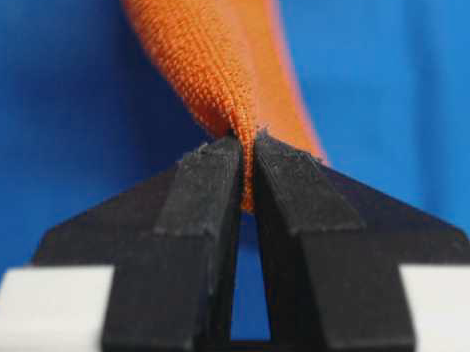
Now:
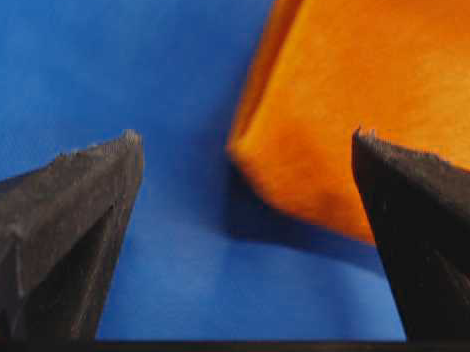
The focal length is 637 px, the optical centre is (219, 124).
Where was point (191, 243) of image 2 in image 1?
out of view
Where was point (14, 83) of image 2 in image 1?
out of view
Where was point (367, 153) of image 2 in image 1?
on the gripper
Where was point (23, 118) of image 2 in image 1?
out of view
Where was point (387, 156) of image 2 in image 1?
on the gripper
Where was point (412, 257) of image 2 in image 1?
on the gripper
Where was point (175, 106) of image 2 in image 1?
out of view
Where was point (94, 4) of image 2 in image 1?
out of view
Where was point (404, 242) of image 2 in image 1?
on the gripper
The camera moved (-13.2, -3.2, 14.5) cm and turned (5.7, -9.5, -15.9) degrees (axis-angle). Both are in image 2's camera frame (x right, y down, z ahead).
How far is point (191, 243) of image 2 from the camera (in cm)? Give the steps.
Same point in image 1: out of view, so can't triangulate
Depth ≈ 18.1 cm
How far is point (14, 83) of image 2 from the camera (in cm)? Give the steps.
Same point in image 1: out of view, so can't triangulate
Depth ≈ 20.5 cm
